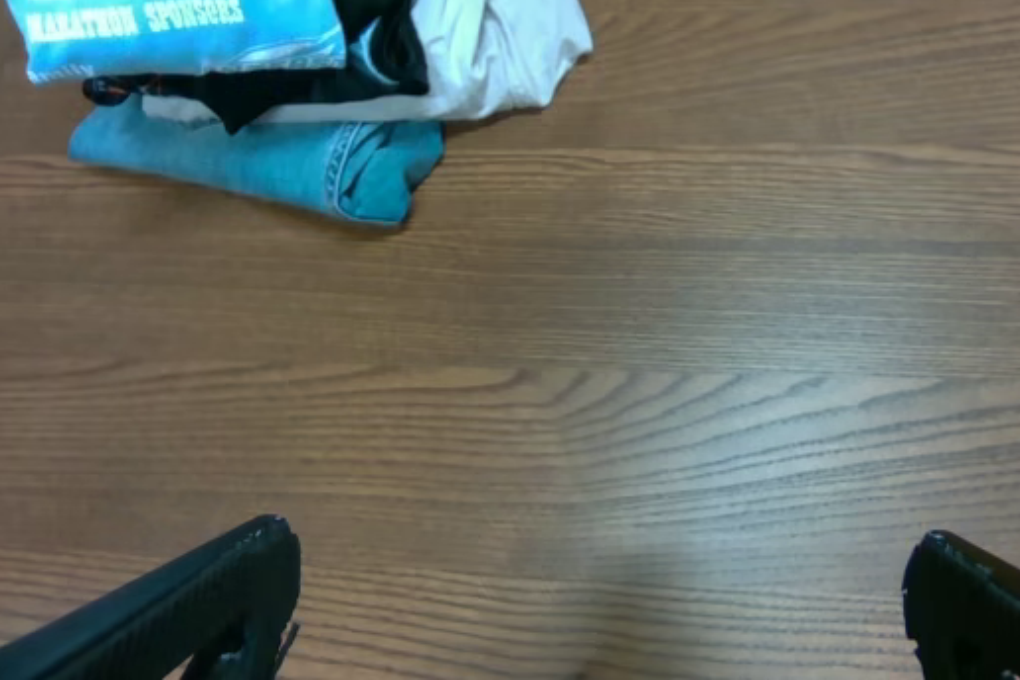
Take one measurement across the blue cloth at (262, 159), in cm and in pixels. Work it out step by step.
Physical size ≈ 26.1 cm
Opposite edges: (70, 142), (428, 175)
Size in the image = sqrt((428 - 70)^2 + (175 - 142)^2) = 360 px
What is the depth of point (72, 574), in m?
0.372
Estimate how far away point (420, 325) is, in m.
0.411
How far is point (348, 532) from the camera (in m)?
0.369
